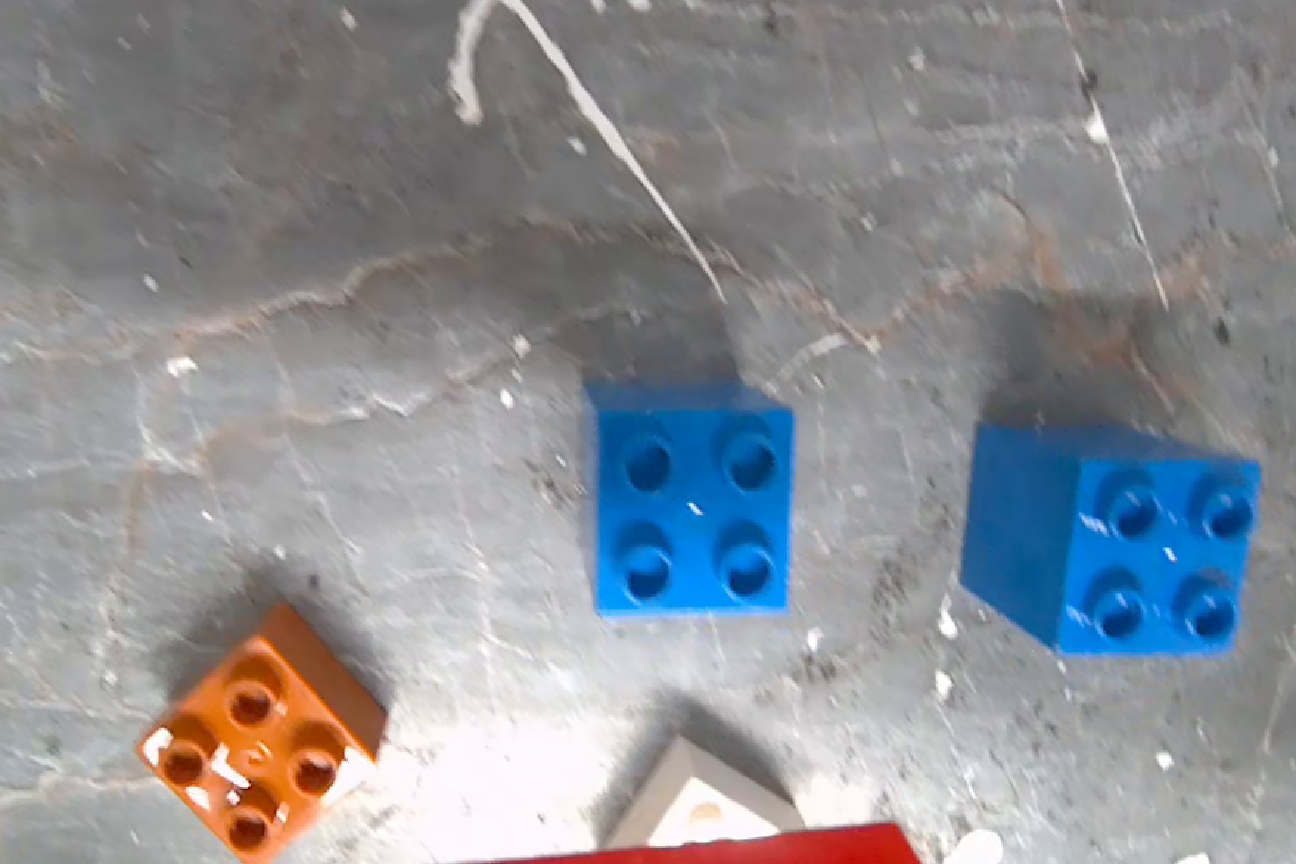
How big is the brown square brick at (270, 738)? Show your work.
Physical span ≈ 3.0 cm
Edge pixels: (207, 673), (329, 800)
Span in pixels = √((329 - 207)² + (800 - 673)²) = 176 px
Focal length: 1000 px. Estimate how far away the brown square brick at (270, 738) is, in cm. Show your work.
Depth = focal length × physical span / span in pixels = 1000 × 3.0 / 176 = 17.0 cm
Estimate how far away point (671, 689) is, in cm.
20.4
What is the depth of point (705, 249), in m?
0.185
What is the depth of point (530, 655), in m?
0.200
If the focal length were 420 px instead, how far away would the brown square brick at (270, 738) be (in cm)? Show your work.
Depth = focal length × physical span / span in pixels = 420 × 3.0 / 176 = 7.2 cm
